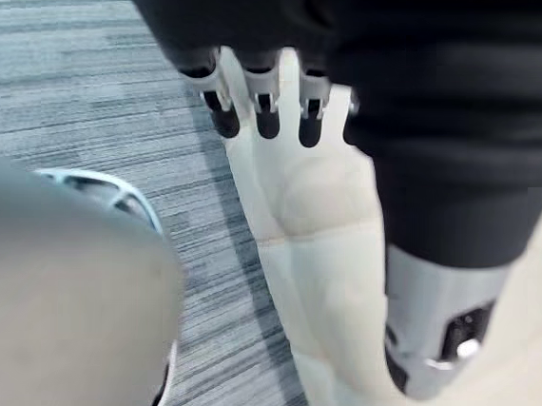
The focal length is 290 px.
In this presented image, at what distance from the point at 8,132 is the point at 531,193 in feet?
2.26

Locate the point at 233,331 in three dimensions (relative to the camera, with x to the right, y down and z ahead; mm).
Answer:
(-73, 253, 567)

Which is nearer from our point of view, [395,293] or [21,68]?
[395,293]

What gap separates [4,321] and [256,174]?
357 mm

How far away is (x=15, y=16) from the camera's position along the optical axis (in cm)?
53.3

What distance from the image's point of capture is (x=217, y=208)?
0.59 meters

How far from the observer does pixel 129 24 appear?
58.9 cm

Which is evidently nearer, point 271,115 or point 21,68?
point 271,115

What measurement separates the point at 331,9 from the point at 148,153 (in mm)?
587

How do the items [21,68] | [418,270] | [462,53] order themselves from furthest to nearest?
[21,68], [418,270], [462,53]

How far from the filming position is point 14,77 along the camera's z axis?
53.1 cm

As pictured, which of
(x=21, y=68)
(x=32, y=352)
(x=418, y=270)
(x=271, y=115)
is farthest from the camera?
(x=21, y=68)

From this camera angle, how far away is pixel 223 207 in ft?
1.96

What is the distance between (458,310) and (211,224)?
55.6 cm

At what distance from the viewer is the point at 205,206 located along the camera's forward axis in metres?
0.59

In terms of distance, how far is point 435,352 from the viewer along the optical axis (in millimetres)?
60

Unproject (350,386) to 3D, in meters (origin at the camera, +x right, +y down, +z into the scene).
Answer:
(0.091, 0.209, 0.316)

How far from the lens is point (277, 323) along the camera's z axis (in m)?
0.60

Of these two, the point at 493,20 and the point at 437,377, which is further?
the point at 437,377

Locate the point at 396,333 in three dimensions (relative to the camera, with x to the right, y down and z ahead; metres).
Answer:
(0.029, 0.030, 0.064)

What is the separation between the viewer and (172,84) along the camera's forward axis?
0.60 m

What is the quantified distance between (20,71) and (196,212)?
379 mm

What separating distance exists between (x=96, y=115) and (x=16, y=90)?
0.415ft
